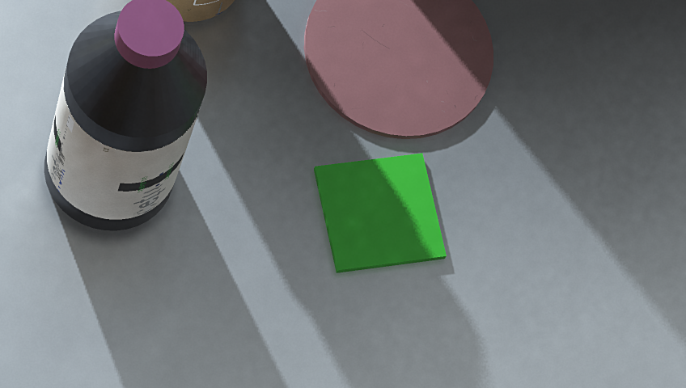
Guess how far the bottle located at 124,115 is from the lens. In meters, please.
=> 1.4 metres.
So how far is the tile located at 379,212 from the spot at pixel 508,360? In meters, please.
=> 0.1 metres.
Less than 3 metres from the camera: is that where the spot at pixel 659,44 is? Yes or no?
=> Yes.
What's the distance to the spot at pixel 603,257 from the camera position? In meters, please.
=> 1.5 metres.
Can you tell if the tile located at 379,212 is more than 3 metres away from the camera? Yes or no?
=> No.
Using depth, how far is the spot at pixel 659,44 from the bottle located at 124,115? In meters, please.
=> 0.3 metres.
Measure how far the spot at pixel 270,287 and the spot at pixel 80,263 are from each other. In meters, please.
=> 0.1 metres.
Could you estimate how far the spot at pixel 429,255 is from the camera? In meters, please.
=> 1.5 metres.
